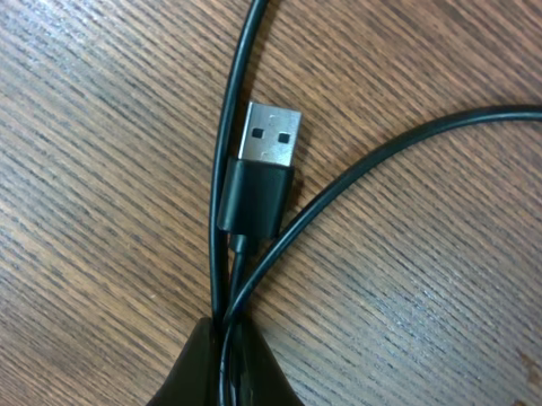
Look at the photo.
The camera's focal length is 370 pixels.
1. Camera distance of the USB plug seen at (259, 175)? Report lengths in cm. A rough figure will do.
8 centimetres
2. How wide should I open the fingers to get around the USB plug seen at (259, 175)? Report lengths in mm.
15 millimetres
